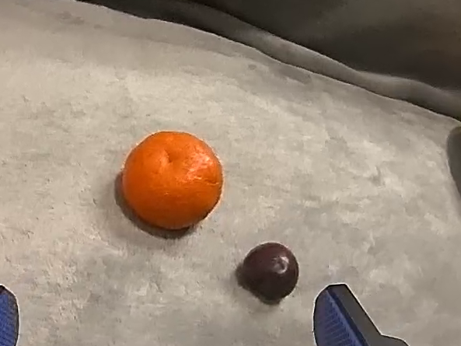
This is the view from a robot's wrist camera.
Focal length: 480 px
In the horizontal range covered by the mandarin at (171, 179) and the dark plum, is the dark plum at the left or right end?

Right

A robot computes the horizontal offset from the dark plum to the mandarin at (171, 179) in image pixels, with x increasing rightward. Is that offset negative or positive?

Negative

